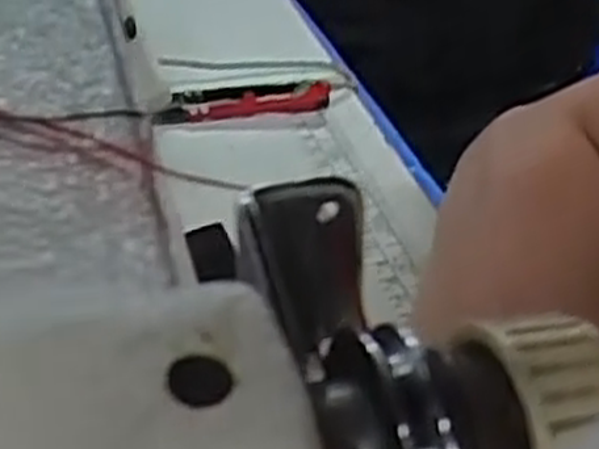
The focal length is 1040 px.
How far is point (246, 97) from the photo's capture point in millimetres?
487

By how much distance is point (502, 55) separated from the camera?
885 mm

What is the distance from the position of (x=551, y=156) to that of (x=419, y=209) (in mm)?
87

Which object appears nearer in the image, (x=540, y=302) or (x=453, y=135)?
(x=540, y=302)

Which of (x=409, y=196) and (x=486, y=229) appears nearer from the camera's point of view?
(x=486, y=229)

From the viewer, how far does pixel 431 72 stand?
2.813ft

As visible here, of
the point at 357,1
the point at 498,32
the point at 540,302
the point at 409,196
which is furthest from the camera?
the point at 498,32

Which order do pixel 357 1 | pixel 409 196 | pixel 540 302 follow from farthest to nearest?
1. pixel 357 1
2. pixel 409 196
3. pixel 540 302

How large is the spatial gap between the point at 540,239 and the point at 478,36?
0.544 meters

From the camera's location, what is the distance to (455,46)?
862 millimetres

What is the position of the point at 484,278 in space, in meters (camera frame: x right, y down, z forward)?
(0.062, 0.018, 0.353)

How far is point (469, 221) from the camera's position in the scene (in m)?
0.368

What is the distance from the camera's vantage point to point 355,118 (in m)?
0.492

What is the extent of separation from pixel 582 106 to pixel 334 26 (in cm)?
43.6

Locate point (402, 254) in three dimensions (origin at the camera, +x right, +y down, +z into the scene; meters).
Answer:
(0.041, 0.012, 0.419)

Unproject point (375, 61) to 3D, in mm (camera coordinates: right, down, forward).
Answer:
(59, -128, 824)

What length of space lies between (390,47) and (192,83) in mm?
369

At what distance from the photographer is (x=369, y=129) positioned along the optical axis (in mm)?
490

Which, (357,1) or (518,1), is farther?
(518,1)

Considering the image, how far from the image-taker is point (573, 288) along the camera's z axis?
343 mm

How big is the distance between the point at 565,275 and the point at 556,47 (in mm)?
604

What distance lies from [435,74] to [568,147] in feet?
1.667

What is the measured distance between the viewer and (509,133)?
0.389 meters
